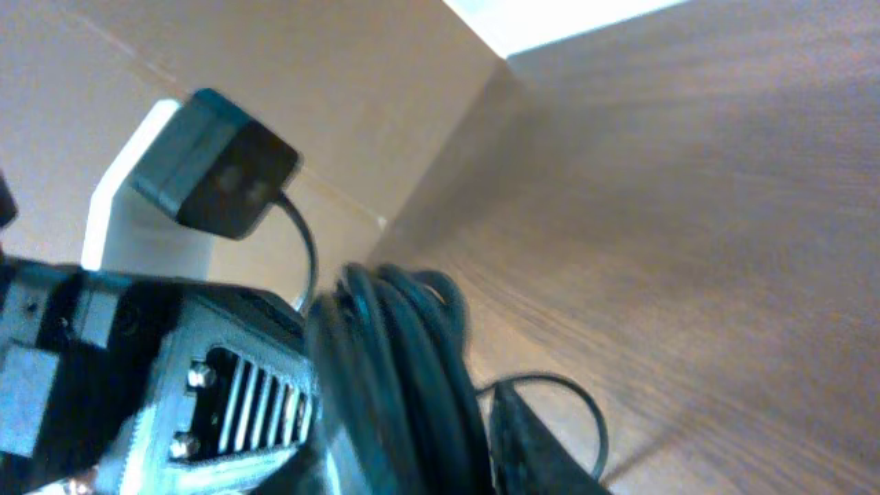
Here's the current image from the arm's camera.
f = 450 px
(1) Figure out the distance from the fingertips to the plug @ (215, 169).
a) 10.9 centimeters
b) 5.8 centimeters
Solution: a
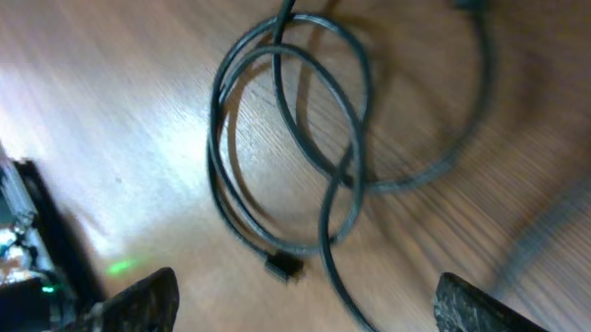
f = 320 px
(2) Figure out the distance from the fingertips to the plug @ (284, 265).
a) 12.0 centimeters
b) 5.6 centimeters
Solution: a
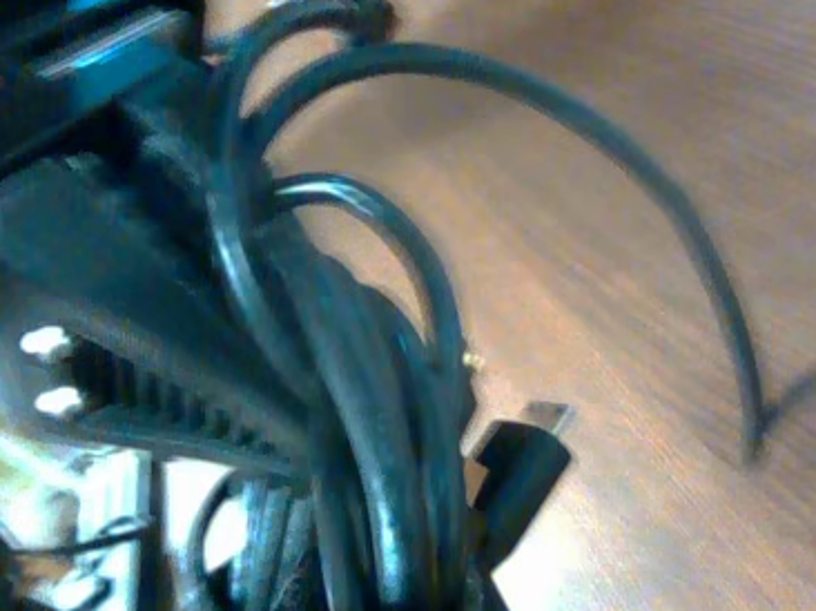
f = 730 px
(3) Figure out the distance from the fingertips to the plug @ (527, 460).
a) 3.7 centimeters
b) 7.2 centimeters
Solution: a
